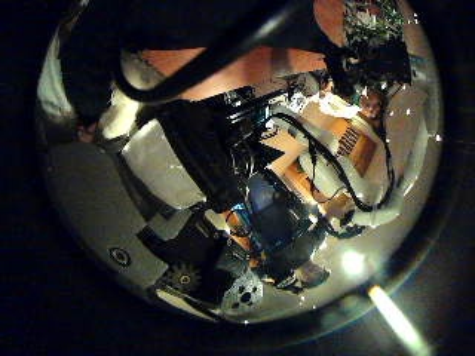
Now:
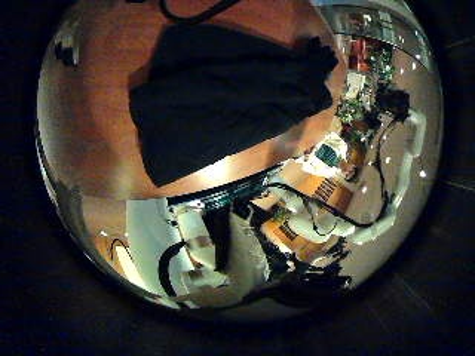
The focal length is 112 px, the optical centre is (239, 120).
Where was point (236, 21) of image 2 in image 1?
out of view
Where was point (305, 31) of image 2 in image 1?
out of view
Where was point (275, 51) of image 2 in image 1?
out of view
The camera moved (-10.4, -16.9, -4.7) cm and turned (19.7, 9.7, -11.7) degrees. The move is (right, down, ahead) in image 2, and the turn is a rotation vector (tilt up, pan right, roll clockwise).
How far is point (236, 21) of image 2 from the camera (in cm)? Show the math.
In image 1: out of view, so can't triangulate
Depth: about 14.9 cm
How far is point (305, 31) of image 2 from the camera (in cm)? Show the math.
In image 1: out of view, so can't triangulate
Depth: about 23.5 cm
